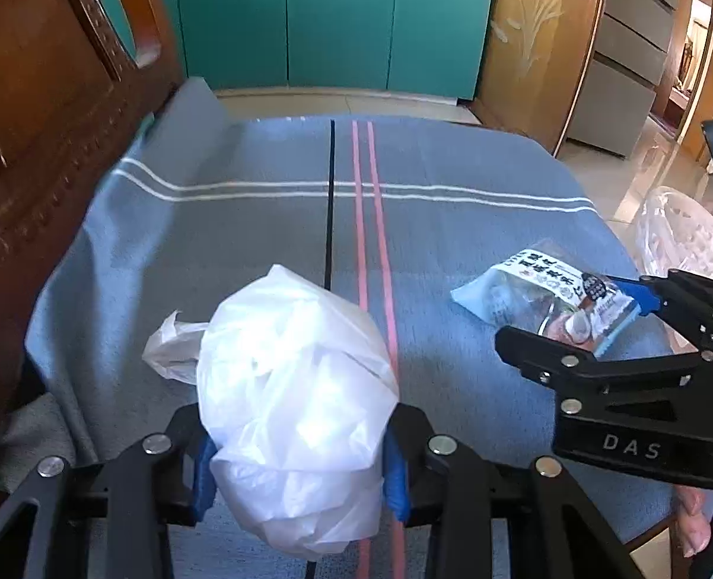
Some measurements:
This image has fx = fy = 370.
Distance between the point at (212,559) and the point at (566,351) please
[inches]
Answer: I get 6.3 in.
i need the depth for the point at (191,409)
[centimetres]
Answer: Roughly 9.1 cm.
